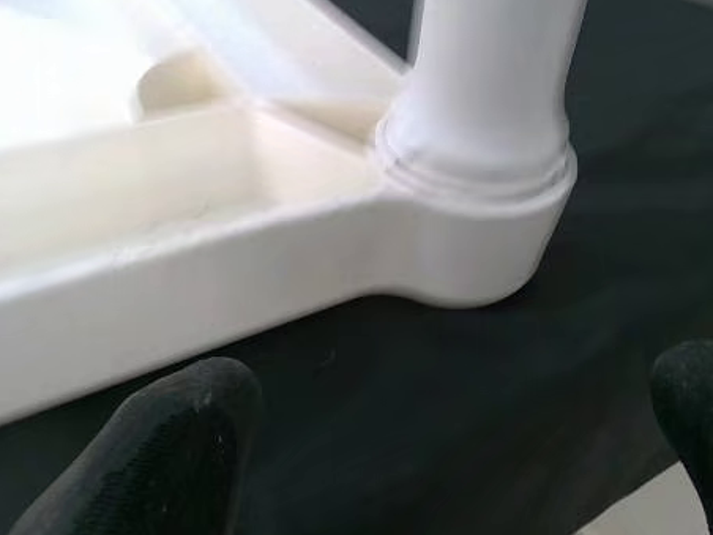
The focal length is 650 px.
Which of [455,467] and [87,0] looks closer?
[455,467]

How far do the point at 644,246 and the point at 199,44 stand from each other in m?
0.163

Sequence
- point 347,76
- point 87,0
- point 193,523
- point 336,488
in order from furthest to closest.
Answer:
point 87,0
point 347,76
point 336,488
point 193,523

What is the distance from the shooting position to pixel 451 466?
0.156 m

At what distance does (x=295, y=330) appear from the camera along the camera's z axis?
0.173 meters

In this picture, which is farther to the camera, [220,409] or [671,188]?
[671,188]

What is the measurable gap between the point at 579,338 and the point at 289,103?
10.9 centimetres

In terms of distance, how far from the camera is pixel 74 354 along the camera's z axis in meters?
0.148

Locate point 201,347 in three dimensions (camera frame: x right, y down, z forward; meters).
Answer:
(-0.039, 0.021, 0.165)

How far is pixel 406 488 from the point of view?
0.150m

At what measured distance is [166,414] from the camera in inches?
3.05

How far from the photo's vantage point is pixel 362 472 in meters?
0.148

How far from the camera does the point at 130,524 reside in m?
0.067

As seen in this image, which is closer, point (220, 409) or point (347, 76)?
point (220, 409)

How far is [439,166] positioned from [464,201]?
0.012m

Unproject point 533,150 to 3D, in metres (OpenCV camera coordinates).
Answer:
(0.049, -0.032, 0.173)

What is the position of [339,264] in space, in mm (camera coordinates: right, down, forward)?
(-4, -1, 171)

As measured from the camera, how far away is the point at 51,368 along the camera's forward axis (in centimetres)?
14.7

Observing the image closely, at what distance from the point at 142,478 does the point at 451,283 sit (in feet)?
0.391

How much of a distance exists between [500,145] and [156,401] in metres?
0.120

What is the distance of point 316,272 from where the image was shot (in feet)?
0.554

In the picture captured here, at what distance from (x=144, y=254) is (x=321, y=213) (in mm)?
41

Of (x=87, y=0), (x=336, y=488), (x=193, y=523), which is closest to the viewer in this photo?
(x=193, y=523)
